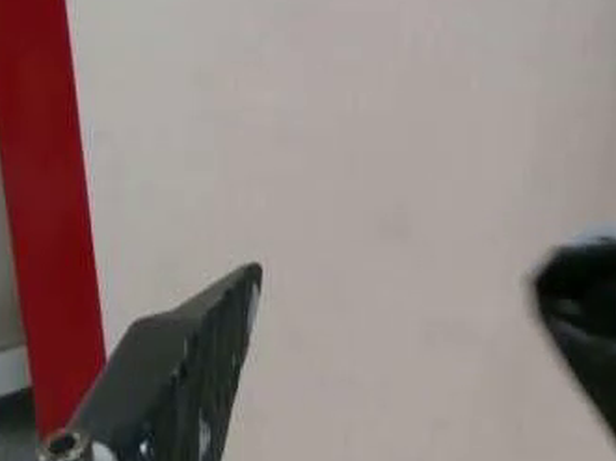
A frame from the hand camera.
**Now determine: the spot at pixel x=274, y=381 or the spot at pixel x=523, y=62, which is farther from the camera? Reply in plain English.**
In terms of distance to the camera, between the spot at pixel x=274, y=381 and the spot at pixel x=523, y=62 the larger belongs to the spot at pixel x=274, y=381.

**In this picture, how far from the camera is the spot at pixel x=214, y=233? (in cm) Reply in plain English.**
The spot at pixel x=214, y=233 sits 47.8 centimeters from the camera.

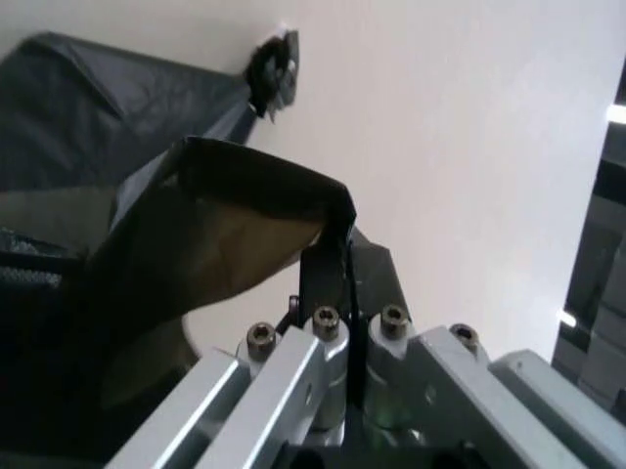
**Now determine: the spot at pixel x=306, y=225 or the spot at pixel x=373, y=101, which is farther from the camera? Reply in plain English.**
In terms of distance to the camera, between the spot at pixel x=306, y=225 and the spot at pixel x=373, y=101 the larger belongs to the spot at pixel x=373, y=101.

**In this picture, how far from the camera is the spot at pixel x=322, y=332? (in cm) Reply in plain English.**
The spot at pixel x=322, y=332 sits 9.0 centimeters from the camera.

